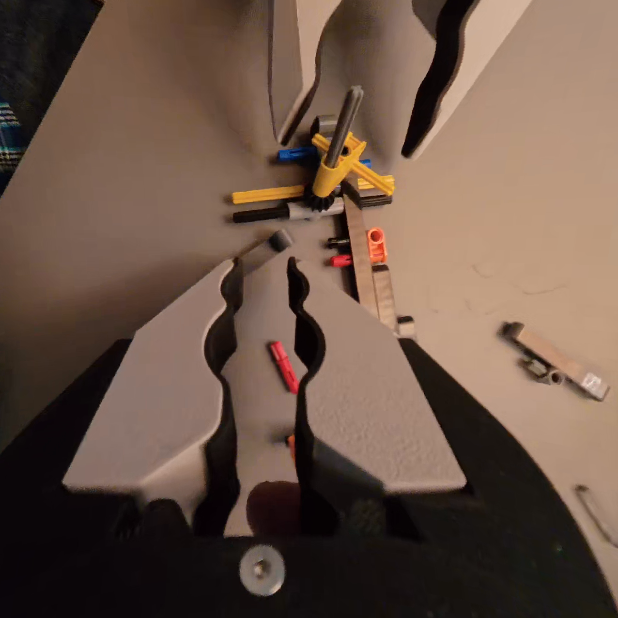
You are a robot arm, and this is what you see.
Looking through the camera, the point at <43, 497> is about 0.057 metres away.
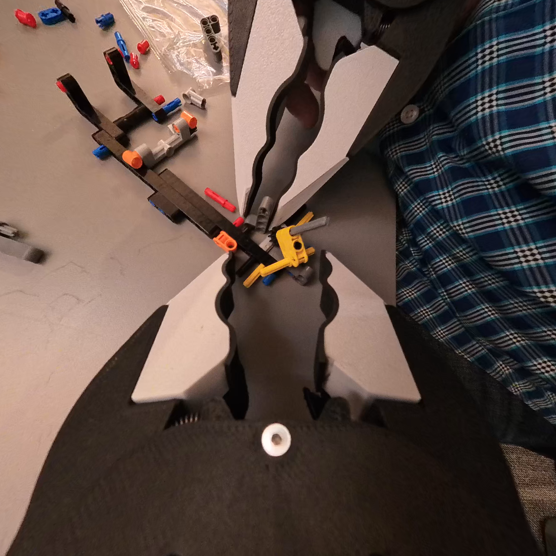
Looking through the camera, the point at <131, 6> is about 0.190 metres away.
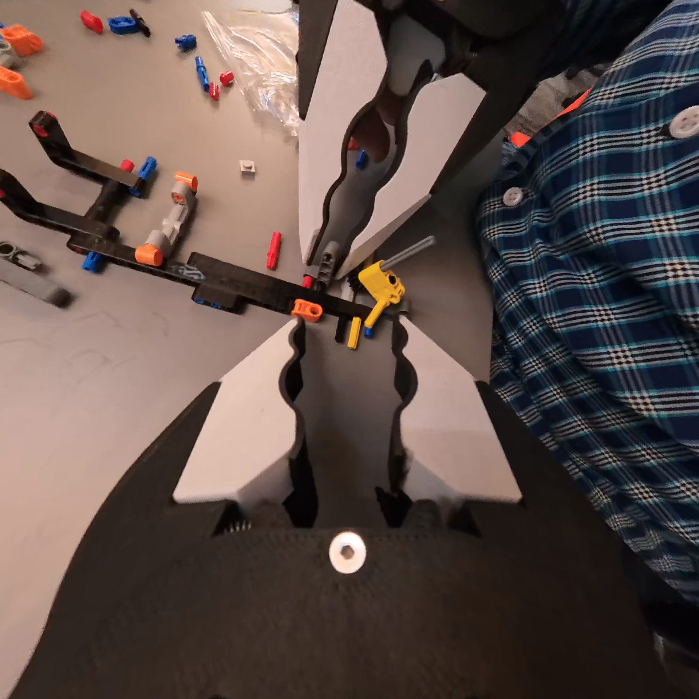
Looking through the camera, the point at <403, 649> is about 0.040 metres away.
